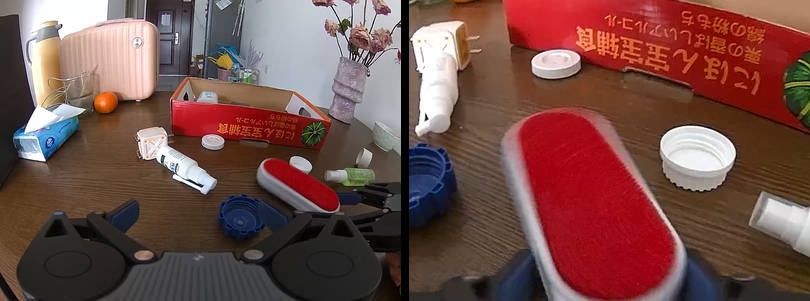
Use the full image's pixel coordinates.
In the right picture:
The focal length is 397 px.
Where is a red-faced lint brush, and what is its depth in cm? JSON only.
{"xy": [597, 208], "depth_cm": 14.6}
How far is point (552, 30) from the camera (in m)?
0.325
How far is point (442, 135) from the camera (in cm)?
24.9
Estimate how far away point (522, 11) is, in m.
0.331
